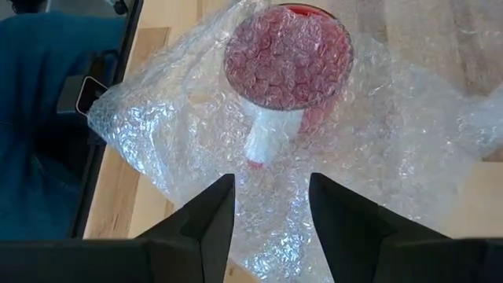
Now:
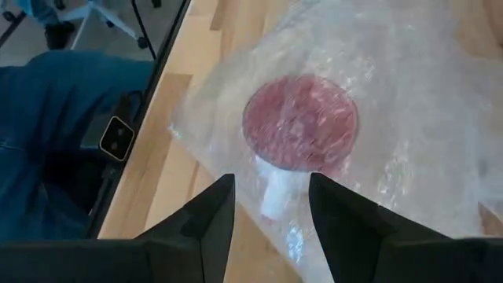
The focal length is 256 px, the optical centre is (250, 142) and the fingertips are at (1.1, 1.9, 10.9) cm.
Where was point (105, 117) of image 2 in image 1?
[78, 78]
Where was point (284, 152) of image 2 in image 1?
[270, 88]
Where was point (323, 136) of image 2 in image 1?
[314, 63]
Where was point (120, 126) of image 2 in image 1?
[97, 88]
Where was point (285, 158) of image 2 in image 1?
[272, 95]
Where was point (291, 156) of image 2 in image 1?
[278, 93]
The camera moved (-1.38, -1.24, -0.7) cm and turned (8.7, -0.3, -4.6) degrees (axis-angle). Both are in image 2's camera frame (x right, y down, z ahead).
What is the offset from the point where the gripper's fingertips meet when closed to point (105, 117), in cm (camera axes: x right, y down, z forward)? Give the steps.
Match in image 1: (78, 78)
Lens distortion: small
Without the rotation = (78, 78) rotated by (-8.7, 0.3, 4.6) degrees = (89, 105)
Shift in x = 89 − 105 = -16 px
Pixels from centre = 89 − 250 = -161 px
Depth = (focal length × move right − pixels from centre × move ahead) ÷ shift = (256 × (-1.38) − (-161) × (-0.7)) ÷ (-16) = (-353.28 − 112.7) ÷ (-16) = -465.98 ÷ (-16) = 29.1 cm
Right of the camera = (x − centre x) × depth ÷ focal length = (105 − 250) × 29.1 ÷ 256 = -16.5 cm
Down from the camera = (y − centre y) × depth ÷ focal length = (117 − 142) × 29.1 ÷ 256 = -2.8 cm
From the fingertips = (right, down, depth) − fingertips = (-16.5, -2.8, 29.1) − (1.1, 1.9, 10.9) = (-17.6, -4.7, 18.2) cm
Would closing now pinch that exact spot? no
